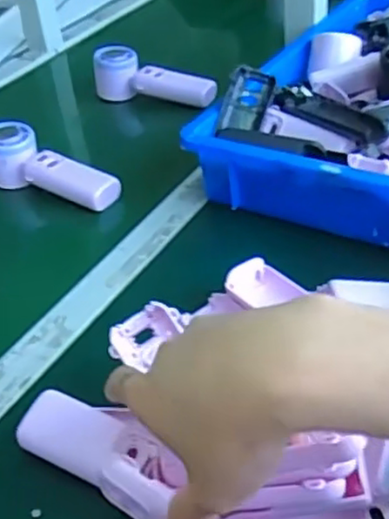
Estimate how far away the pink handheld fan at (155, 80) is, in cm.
86.8
